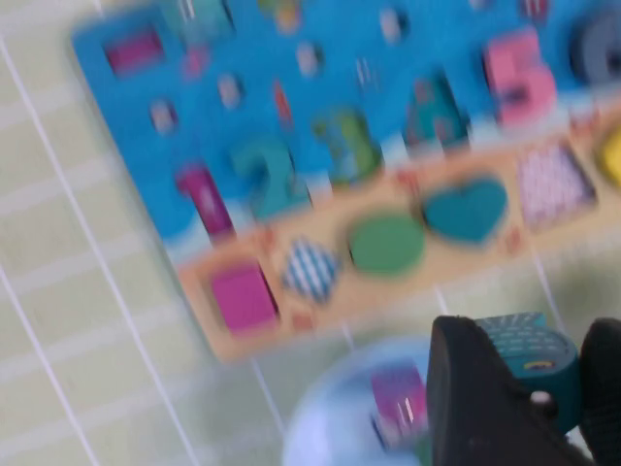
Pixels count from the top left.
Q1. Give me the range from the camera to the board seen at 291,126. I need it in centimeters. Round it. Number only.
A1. 25

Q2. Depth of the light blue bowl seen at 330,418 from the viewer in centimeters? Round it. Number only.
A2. 27

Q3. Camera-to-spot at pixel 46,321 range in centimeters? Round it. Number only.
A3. 27

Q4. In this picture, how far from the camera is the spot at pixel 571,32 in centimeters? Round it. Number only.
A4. 25

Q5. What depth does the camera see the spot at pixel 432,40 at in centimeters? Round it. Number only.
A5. 25

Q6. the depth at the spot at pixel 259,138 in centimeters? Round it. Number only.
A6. 26

